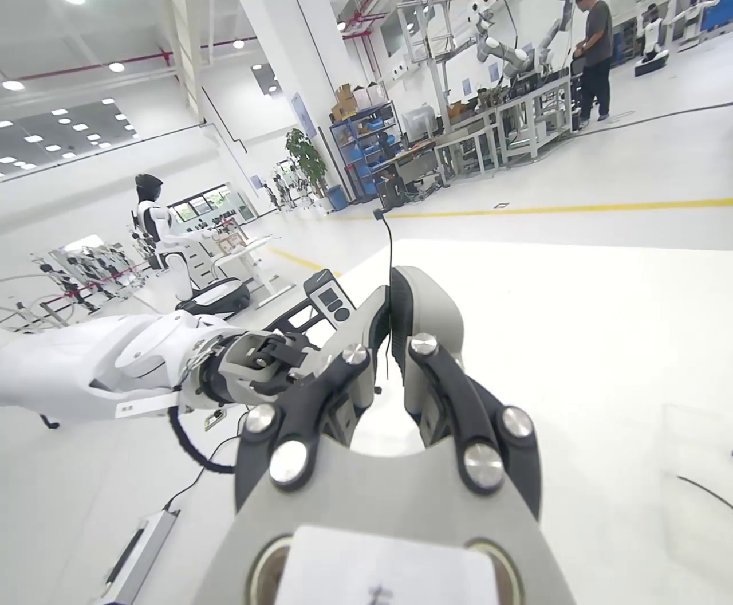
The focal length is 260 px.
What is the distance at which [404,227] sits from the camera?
10.392 feet

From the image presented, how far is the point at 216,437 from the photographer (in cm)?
138.6

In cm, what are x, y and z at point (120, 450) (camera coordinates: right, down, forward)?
(-170.9, 106.3, 162.3)

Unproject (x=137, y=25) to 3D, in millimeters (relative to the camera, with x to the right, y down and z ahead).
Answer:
(-4313, -4425, 4336)

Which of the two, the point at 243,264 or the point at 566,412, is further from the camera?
the point at 243,264

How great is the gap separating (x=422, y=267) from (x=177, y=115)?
24.990ft

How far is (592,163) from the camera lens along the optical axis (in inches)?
102.64

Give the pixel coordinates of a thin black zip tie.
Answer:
(389,251)

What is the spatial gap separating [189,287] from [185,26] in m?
4.898

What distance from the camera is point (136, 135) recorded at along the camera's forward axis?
17.040 feet

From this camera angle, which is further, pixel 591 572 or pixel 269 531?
pixel 591 572

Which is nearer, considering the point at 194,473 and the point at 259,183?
the point at 194,473

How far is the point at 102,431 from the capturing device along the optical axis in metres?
1.858

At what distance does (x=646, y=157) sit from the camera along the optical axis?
2.272 meters

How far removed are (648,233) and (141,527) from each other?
284.5cm

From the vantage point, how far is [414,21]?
3.681 metres

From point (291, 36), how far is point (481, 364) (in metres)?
5.772

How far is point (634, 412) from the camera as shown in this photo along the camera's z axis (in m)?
0.249
